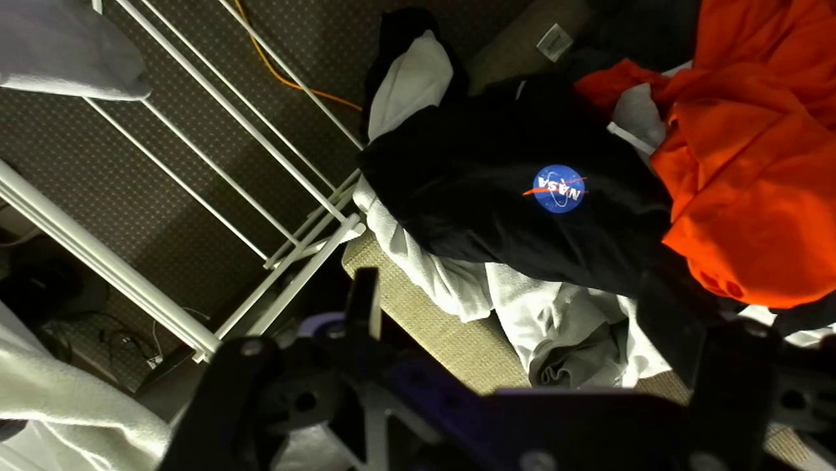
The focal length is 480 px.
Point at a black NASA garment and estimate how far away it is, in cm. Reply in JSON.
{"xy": [506, 178], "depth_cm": 60.4}
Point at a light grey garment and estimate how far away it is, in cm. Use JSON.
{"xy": [68, 56], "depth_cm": 57.7}
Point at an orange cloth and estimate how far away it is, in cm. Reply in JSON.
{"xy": [744, 157], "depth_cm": 49.0}
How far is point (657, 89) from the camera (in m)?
0.591
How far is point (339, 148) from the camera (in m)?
1.324
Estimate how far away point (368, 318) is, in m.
0.126
